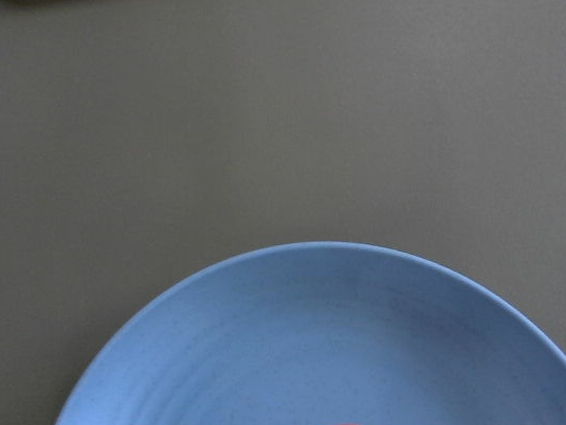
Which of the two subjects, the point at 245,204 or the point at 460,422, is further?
the point at 245,204

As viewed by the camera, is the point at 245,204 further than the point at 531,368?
Yes

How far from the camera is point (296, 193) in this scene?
0.771ft

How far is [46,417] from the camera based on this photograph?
23.0 cm

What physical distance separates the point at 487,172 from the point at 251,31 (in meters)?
0.14

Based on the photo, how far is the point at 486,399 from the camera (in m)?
0.20

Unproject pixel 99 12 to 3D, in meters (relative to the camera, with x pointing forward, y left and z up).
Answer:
(0.271, 0.100, 0.109)

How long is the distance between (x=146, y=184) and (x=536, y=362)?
0.19m

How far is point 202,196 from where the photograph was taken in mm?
241

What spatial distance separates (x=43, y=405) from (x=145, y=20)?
20.0 centimetres

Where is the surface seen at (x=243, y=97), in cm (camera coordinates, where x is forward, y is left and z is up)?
(24.9, 2.0, 5.8)

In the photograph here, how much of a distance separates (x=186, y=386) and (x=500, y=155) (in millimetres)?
177

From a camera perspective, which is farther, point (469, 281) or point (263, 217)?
point (263, 217)

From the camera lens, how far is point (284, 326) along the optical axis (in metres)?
0.22

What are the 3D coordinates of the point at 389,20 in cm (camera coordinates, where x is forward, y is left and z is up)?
(24.7, -5.4, 9.7)

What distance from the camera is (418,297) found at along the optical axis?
0.20m

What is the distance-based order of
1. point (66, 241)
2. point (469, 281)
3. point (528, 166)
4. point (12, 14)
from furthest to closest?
point (12, 14), point (66, 241), point (528, 166), point (469, 281)

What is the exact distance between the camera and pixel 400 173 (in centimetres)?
23.0

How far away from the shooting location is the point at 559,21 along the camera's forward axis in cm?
23.4

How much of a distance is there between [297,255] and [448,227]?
0.243 ft

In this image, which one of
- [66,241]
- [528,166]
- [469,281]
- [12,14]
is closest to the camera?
[469,281]

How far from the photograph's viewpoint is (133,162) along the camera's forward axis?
0.820 feet

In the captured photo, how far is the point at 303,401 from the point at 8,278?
15.6cm
